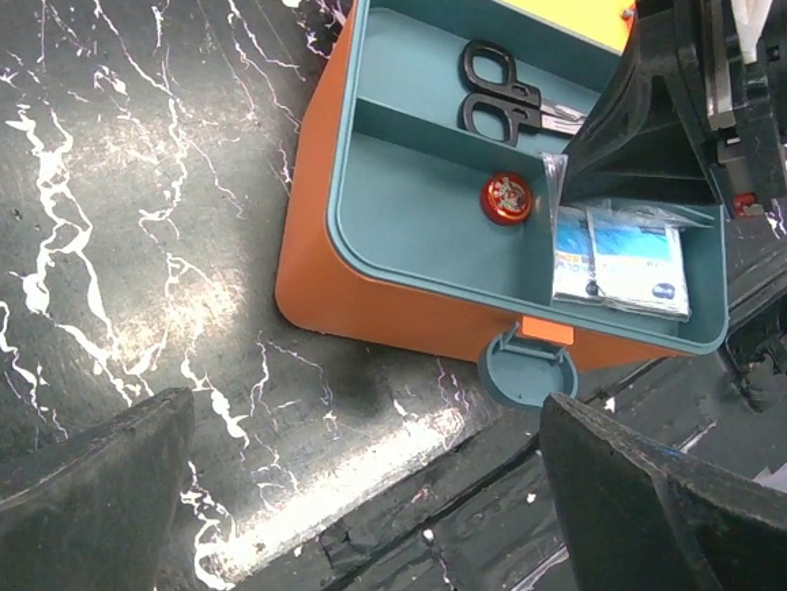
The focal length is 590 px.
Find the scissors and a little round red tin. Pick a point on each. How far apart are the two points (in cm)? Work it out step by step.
Scissors: pixel (509, 98), depth ≈ 30.4 cm
Little round red tin: pixel (505, 194), depth ≈ 28.7 cm
Gap across the image ≈ 5.4 cm
Depth gap = 30.4 - 28.7 = 1.7 cm
Straight-line distance = sqrt(gap across the image^2 + depth gap^2) = sqrt(5.4^2 + 1.7^2) = 5.7 cm
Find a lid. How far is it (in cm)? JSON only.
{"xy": [526, 366], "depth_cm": 26.6}
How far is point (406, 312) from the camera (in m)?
0.272
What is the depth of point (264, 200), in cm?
35.9
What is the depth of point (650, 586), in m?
0.092
